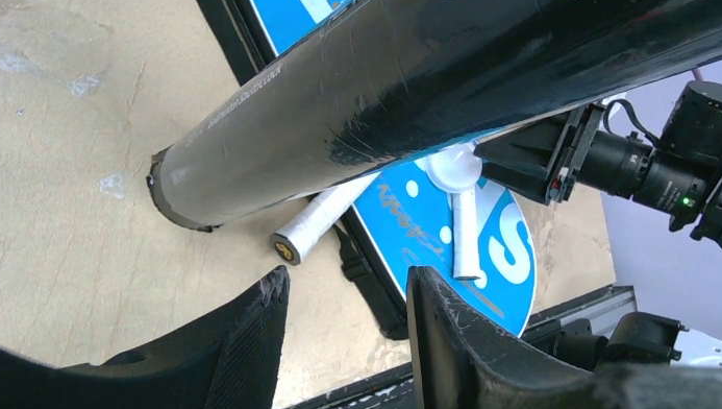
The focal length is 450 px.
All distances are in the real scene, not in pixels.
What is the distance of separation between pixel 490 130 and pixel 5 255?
28.2 centimetres

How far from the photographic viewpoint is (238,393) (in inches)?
3.62

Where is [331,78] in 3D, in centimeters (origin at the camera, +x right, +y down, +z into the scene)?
(-1.0, -4.2, 15.0)

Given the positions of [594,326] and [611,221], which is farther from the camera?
[611,221]

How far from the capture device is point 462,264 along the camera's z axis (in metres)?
0.476

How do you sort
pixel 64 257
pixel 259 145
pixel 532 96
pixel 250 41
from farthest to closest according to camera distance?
pixel 250 41 > pixel 64 257 > pixel 259 145 > pixel 532 96

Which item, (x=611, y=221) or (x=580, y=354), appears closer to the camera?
(x=580, y=354)

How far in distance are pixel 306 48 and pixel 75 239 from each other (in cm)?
21.7

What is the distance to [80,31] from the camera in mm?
308

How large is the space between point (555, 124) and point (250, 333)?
1.297 feet

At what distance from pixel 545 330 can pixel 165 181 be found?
0.508 meters

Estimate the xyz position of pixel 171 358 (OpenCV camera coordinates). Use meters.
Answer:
(-0.032, 0.026, 0.077)

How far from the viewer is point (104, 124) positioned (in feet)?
1.012

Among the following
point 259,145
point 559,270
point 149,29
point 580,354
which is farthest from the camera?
point 559,270

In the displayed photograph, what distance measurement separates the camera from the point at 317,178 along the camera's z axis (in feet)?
0.652

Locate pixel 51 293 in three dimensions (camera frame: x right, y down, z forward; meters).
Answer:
(-0.186, 0.053, 0.276)

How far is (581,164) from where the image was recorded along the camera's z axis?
1.369 feet

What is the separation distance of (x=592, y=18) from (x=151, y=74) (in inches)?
12.59

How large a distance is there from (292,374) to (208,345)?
0.300 m

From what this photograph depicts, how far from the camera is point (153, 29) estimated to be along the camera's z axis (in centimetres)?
33.8

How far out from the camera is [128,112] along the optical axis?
319 millimetres

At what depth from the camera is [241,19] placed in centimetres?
37.9

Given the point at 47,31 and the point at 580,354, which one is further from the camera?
the point at 580,354
